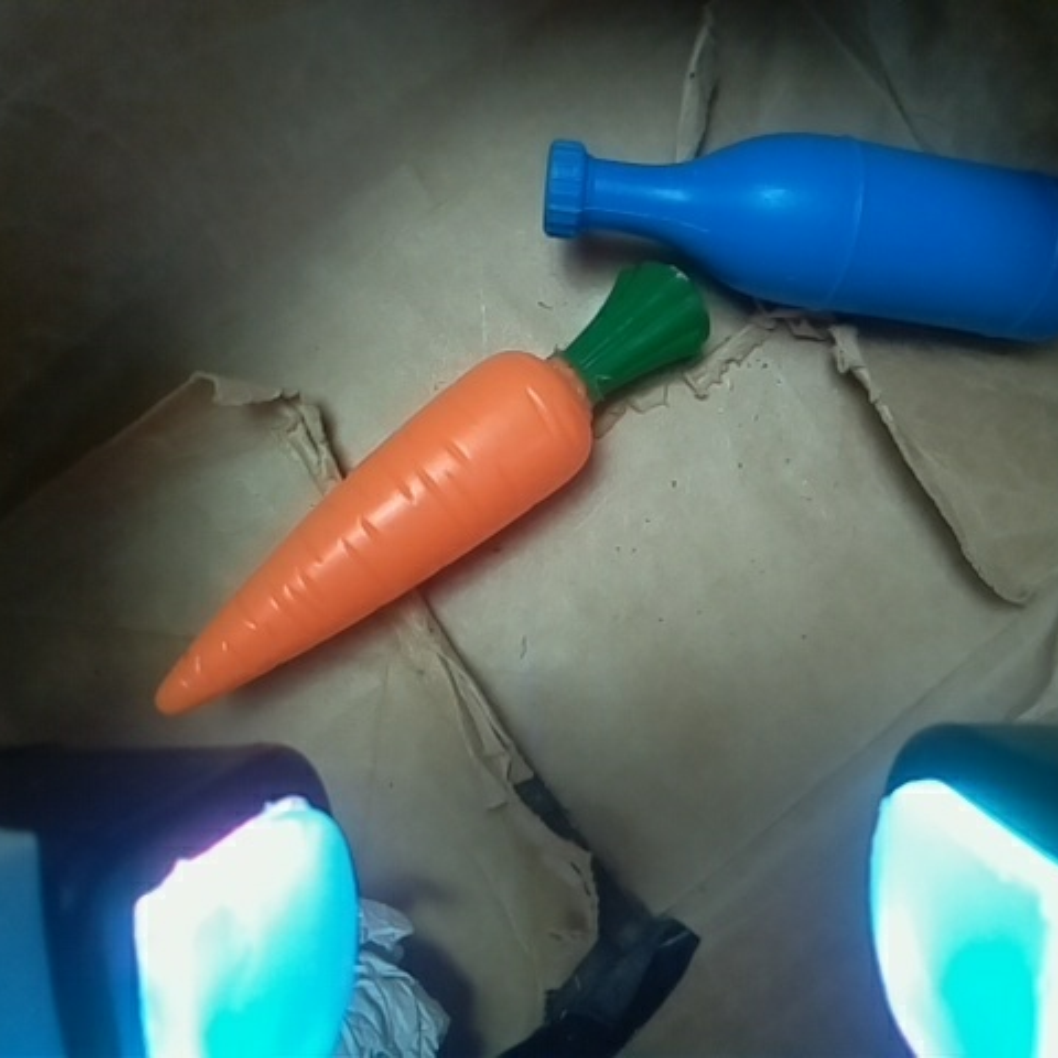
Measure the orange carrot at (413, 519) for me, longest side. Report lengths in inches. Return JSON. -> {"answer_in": 5}
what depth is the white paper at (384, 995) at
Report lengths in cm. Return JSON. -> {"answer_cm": 12}
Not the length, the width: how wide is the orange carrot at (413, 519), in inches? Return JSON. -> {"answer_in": 1}
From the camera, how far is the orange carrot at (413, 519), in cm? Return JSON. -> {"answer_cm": 13}
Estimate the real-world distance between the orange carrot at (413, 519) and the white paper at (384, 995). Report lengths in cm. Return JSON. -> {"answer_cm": 8}
